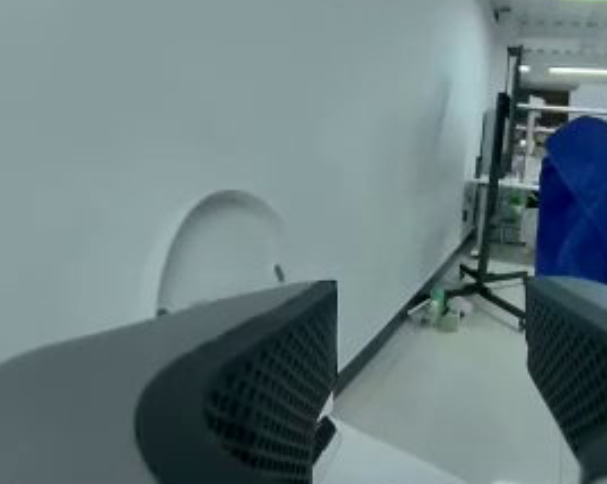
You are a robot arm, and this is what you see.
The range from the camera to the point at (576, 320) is 6.5 cm.
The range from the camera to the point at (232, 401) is 7.2 cm.
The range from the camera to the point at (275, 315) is 8.7 cm.
